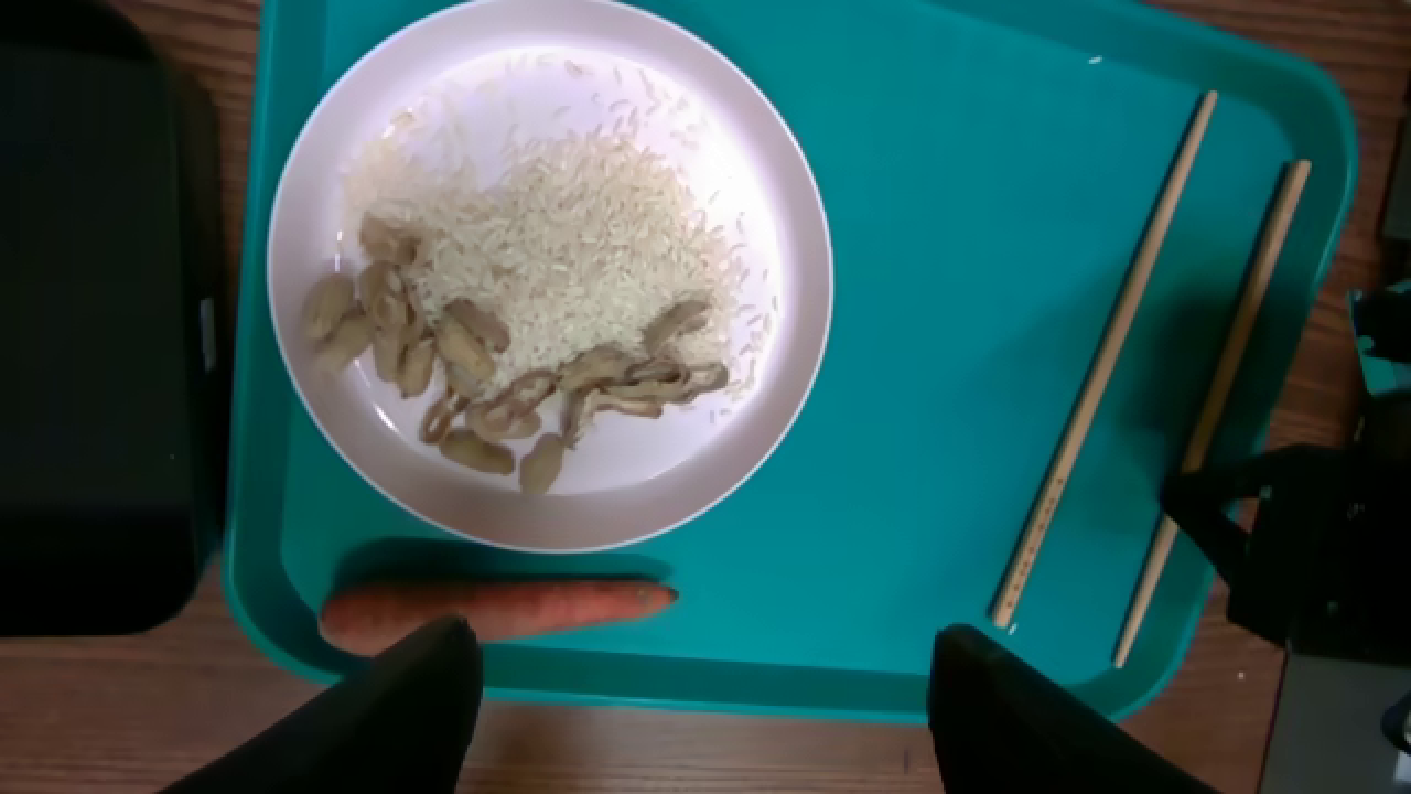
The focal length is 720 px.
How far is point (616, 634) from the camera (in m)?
0.30
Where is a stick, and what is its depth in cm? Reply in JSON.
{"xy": [1138, 276], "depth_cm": 29.7}
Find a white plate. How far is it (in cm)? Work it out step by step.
Location: (525, 69)
Endpoints: (270, 275), (830, 275)
Size in pixels = 830 - 270 = 560 px
Actual size: about 18.4 cm
Distance from the camera = focal length * actual size / size in pixels = 720 * 18.4 / 560 = 23.7 cm
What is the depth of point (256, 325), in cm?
23.1
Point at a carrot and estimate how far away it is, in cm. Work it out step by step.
Location: (375, 614)
Endpoints: (320, 625), (664, 586)
Size in pixels = sqrt((664 - 320)^2 + (625 - 586)^2) = 346 px
Actual size: about 12.4 cm
Distance from the camera = focal length * actual size / size in pixels = 720 * 12.4 / 346 = 25.8 cm
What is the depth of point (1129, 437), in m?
0.32
